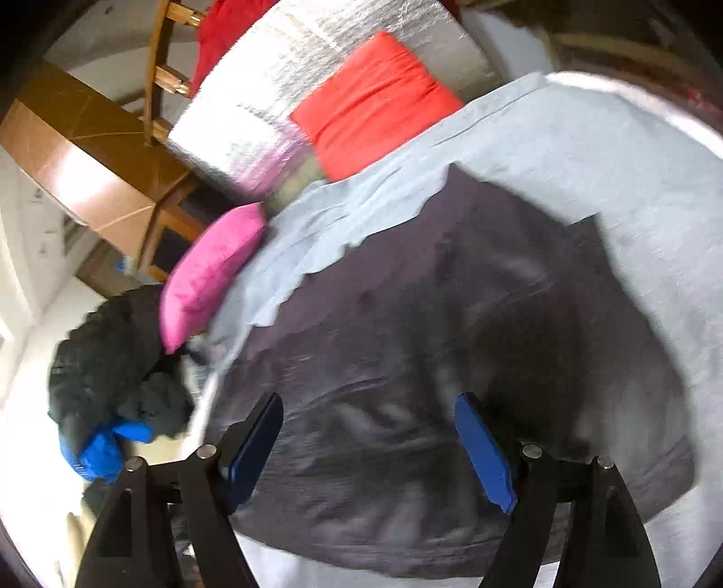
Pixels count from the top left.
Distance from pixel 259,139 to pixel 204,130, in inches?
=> About 8.3 in
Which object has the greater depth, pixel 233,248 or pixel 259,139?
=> Pixel 259,139
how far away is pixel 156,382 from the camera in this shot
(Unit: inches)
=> About 22.6 in
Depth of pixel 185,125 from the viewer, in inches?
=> About 24.6 in
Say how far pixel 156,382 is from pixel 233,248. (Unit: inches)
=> About 17.0 in
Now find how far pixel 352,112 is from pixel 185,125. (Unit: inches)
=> About 23.7 in
